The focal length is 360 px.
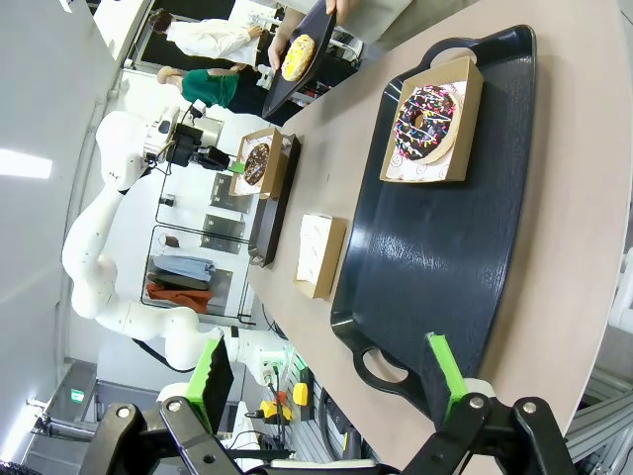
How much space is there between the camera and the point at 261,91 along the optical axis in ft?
9.48

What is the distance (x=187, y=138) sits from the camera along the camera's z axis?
71.0cm

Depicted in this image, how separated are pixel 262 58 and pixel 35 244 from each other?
259.2 centimetres

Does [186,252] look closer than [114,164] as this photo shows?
No

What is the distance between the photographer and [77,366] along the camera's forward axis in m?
3.88

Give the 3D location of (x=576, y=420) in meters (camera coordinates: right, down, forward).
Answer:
(0.396, 0.266, 0.399)

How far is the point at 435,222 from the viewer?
1.261ft

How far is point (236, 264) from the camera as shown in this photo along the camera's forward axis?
434.0 centimetres

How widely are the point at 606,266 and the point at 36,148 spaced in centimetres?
330.5

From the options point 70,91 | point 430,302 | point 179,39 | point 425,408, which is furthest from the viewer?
point 70,91

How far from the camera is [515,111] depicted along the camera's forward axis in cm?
29.5

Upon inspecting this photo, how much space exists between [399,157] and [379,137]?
0.329ft

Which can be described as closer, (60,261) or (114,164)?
(114,164)

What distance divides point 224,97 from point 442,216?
278.0 centimetres

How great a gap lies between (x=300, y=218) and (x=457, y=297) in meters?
0.56

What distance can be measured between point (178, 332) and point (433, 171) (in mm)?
922

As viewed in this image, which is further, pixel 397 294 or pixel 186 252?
pixel 186 252

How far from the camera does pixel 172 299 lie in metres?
3.98

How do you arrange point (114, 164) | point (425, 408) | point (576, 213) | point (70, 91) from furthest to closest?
point (70, 91), point (114, 164), point (425, 408), point (576, 213)

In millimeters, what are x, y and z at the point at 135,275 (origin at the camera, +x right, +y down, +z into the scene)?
(-2176, 358, 3918)

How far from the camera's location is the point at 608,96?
20.1cm

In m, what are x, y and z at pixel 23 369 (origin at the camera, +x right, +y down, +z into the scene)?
(-2.854, 1.204, 2.495)

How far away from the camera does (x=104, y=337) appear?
12.866 feet
